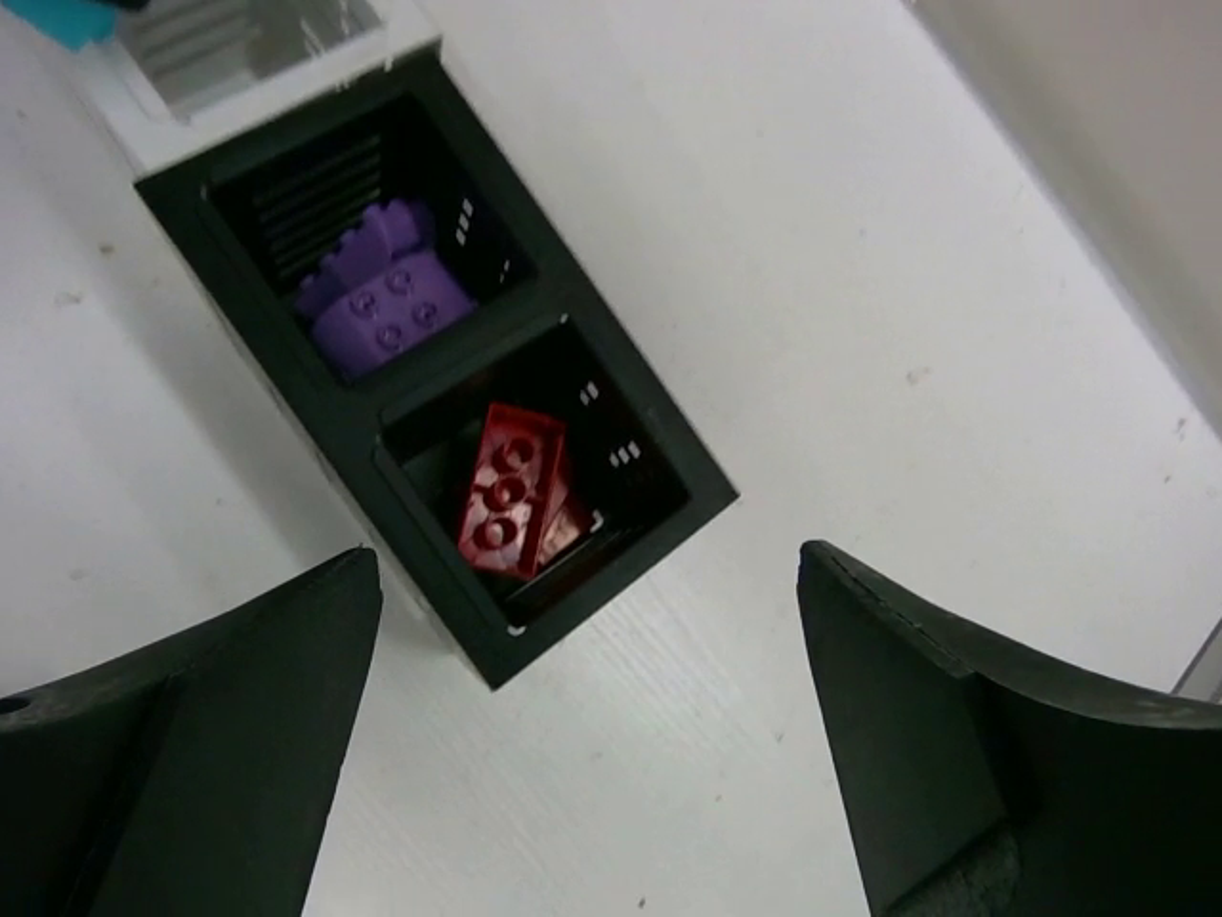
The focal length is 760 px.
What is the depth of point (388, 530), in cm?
22.9
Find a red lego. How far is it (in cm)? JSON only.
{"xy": [510, 497], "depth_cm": 30.0}
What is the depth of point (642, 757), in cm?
37.1
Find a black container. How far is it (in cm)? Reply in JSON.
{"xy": [256, 209], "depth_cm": 25.4}
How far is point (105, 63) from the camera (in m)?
0.225
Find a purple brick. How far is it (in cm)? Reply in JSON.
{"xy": [392, 230], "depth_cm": 28.5}
